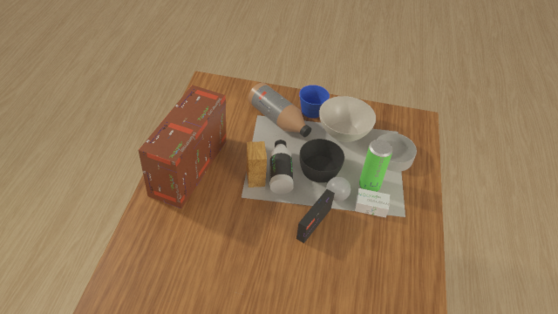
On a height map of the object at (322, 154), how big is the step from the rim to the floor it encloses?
Approximately 49 mm

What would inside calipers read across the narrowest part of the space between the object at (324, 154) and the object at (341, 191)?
Approximately 11 mm

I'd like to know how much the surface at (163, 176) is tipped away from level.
Approximately 90°

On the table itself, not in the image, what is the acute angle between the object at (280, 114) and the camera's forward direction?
Approximately 46°

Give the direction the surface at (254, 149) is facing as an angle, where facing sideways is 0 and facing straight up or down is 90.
Approximately 90°

